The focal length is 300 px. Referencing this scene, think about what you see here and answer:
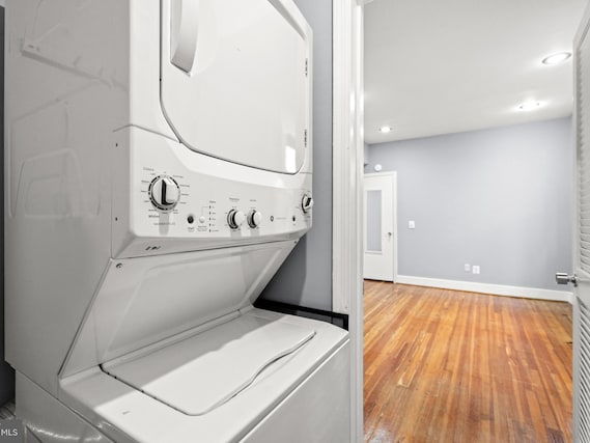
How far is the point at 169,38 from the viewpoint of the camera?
1.88ft

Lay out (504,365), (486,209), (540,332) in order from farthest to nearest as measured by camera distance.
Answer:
(486,209)
(540,332)
(504,365)

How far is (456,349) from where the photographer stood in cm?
297

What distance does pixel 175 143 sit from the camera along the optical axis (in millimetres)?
582

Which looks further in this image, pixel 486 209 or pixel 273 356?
pixel 486 209

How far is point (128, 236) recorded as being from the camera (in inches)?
20.4

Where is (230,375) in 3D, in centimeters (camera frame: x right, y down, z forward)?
(-16, 38, 74)

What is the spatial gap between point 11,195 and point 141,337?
0.54 m

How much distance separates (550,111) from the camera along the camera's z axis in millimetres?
4208

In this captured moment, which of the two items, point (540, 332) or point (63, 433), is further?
point (540, 332)

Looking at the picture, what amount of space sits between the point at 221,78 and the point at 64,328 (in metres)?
0.68

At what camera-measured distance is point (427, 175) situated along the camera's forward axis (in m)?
5.42

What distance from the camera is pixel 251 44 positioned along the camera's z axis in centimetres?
81

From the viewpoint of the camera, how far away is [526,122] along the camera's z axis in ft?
15.3

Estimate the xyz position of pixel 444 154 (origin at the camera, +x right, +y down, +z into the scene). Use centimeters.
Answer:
(254, -115, 526)

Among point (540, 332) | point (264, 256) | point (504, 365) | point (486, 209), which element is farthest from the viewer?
point (486, 209)

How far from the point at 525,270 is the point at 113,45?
18.8 ft

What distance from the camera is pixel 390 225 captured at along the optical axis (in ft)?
18.8

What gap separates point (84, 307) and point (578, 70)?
6.83 feet

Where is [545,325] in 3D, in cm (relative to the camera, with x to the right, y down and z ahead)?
(290, 120, 363)

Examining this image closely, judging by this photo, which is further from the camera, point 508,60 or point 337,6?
point 508,60

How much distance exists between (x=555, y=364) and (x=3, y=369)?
3.71m

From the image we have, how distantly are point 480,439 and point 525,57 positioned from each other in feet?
10.2
